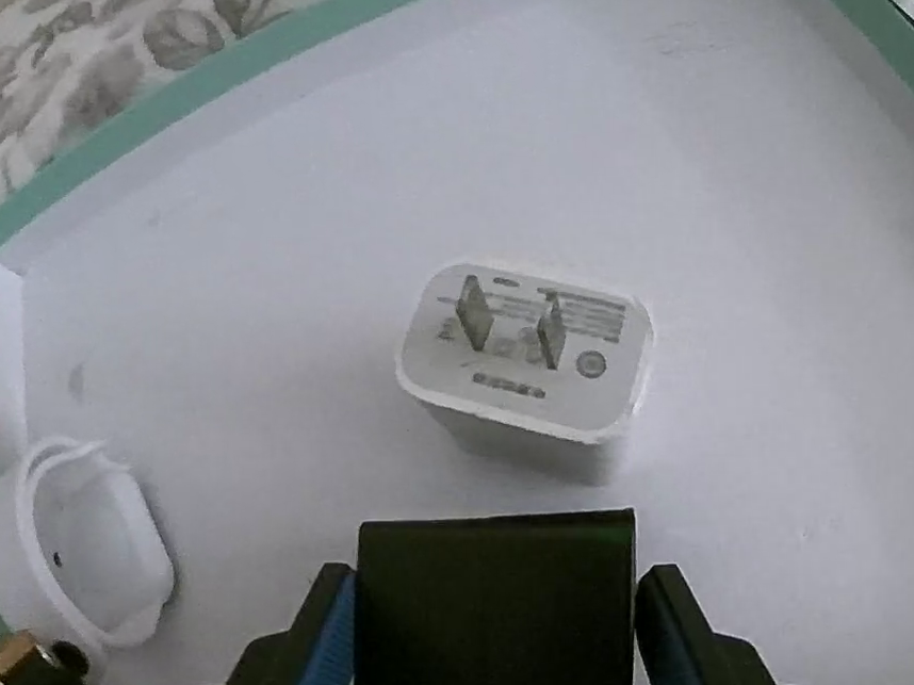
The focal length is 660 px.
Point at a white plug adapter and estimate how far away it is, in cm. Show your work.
Position in the image: (529, 365)
Edges: (408, 329), (639, 400)
Size in the image = sqrt((639 - 408)^2 + (400 - 329)^2) = 242 px
Physical size: about 4.0 cm
Distance from the camera = focal length * physical size / size in the image = 660 * 4.0 / 242 = 10.9 cm
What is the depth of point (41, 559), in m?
0.11
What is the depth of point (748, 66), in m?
0.16
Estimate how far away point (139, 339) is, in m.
0.17
